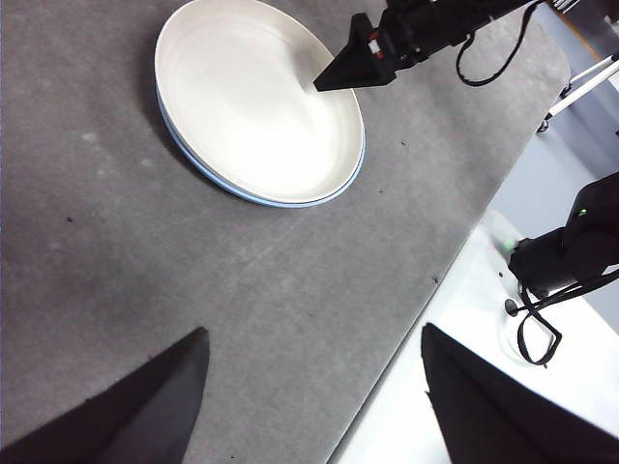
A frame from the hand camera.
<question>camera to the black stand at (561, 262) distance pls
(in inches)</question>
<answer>17</answer>
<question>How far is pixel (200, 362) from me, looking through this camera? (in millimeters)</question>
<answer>114</answer>
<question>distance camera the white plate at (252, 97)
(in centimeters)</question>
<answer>42</answer>
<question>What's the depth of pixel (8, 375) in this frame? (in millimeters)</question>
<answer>257</answer>
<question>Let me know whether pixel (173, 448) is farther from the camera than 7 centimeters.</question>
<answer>Yes</answer>
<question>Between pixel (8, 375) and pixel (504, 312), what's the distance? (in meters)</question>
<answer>0.44</answer>
